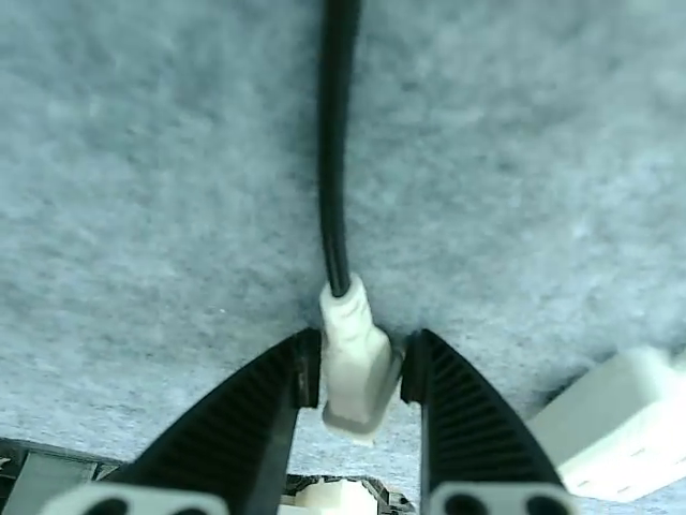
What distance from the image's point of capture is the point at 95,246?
0.353 feet

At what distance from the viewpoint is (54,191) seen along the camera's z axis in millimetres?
93

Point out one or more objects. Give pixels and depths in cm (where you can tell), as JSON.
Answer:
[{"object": "black cord", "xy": [338, 161]}, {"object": "white plug", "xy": [354, 376], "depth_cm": 11.6}, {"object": "carpet", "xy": [130, 161], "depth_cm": 8.4}]

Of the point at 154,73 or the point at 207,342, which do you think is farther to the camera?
the point at 207,342

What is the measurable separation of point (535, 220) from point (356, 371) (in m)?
0.055

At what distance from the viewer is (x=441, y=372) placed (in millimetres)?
108

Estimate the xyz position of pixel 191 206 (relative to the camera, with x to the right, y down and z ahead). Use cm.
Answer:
(-3.1, -1.0, 9.3)

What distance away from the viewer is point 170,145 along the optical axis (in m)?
0.080

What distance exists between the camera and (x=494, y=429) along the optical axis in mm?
93

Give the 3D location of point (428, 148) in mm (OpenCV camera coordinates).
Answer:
(11, -17, 76)

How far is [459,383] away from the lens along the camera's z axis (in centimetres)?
10.5

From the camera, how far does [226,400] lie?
9.7 centimetres

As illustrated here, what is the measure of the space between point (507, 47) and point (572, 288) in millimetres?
59

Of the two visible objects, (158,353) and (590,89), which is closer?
(590,89)

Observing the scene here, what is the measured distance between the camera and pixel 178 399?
193mm

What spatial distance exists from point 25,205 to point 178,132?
0.146ft

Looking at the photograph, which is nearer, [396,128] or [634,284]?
[396,128]

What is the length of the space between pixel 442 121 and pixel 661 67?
0.028m
